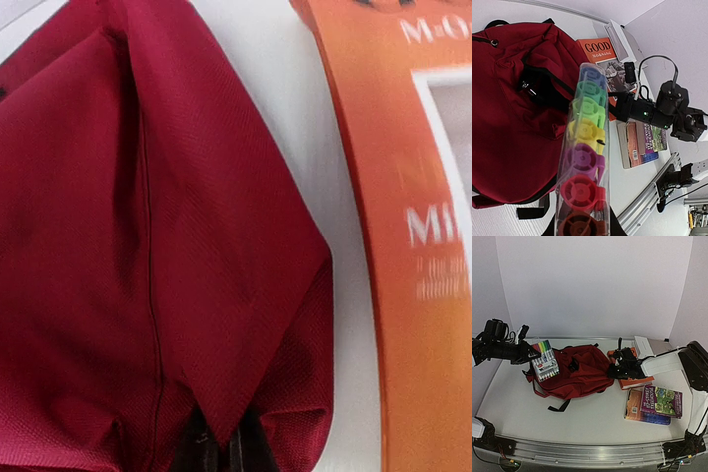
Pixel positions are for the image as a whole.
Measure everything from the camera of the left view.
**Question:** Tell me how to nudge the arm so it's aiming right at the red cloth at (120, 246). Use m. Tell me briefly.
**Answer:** Correction is 0.053 m left and 0.017 m up.

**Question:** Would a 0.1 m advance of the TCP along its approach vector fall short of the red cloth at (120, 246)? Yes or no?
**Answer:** No.

